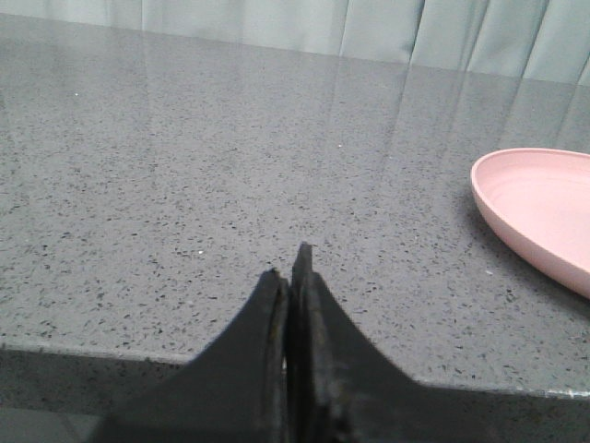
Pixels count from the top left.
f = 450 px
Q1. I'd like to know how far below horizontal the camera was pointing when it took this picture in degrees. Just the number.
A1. 32

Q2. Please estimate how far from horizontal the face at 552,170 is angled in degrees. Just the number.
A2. 39

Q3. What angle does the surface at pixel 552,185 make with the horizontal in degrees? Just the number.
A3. 17

